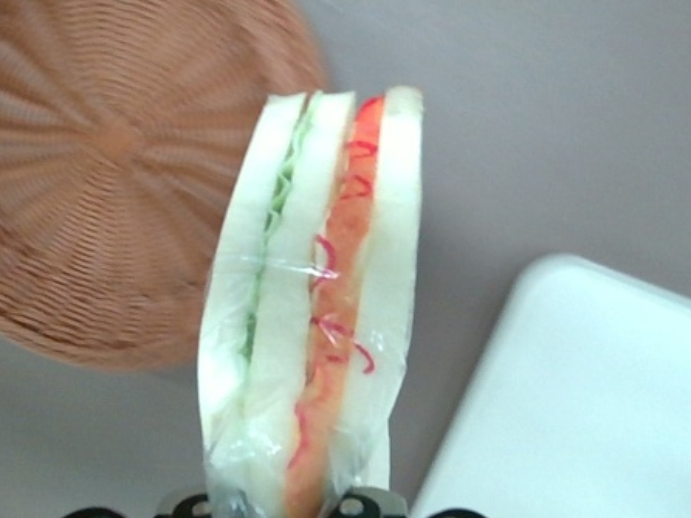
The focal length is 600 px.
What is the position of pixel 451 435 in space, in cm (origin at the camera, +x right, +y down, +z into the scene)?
(7.8, 13.0, 44.3)

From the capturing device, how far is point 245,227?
14.8 cm

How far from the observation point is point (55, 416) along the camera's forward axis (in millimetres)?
469

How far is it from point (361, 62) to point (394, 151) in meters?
0.25

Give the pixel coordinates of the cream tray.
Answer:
(662, 461)

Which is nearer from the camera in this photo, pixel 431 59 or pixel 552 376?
pixel 431 59

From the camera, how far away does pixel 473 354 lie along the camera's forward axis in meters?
0.43

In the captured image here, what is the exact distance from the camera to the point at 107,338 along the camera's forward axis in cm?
40.2

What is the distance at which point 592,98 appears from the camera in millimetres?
384

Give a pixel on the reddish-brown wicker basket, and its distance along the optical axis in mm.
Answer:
[59,103], 401 mm

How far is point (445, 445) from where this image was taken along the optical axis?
0.45 metres

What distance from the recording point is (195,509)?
115 mm

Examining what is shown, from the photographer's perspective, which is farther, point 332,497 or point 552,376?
point 552,376

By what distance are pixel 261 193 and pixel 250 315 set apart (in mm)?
36

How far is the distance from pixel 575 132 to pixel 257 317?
32.0 cm

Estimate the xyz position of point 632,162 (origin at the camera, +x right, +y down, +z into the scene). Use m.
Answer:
(0.186, -0.063, 0.390)

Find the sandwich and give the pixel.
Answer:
[313,337]

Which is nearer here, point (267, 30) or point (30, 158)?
point (267, 30)

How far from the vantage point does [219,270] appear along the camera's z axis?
14.1 centimetres

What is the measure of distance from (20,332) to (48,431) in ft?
0.39
